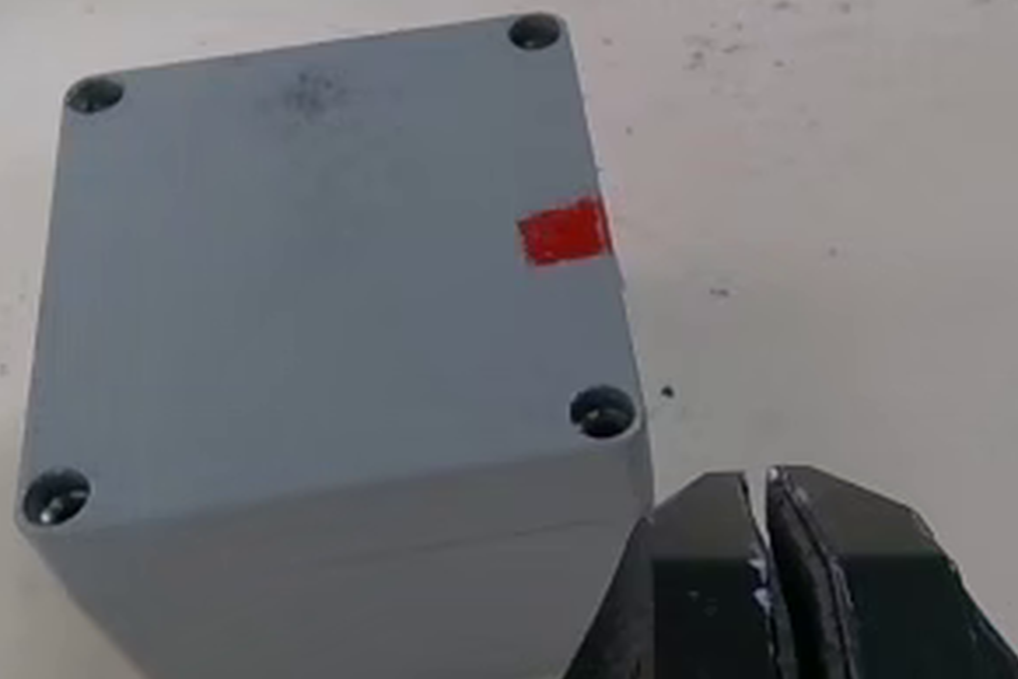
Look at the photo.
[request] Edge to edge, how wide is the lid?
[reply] Approx. 0.070 meters.
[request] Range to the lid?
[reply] Approx. 0.172 meters.
